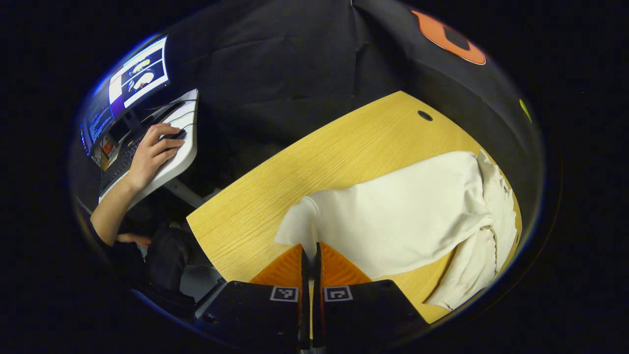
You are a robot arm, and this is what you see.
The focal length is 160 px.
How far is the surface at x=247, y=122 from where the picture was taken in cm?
70.6 cm

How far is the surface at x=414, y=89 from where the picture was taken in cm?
41.4 cm

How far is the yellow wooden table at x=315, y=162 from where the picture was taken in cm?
25.8 cm

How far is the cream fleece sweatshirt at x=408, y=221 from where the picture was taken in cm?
19.8 cm

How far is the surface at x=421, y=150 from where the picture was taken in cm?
28.2 cm

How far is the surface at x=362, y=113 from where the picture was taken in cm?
34.9 cm

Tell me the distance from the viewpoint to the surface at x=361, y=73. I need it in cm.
51.8 cm

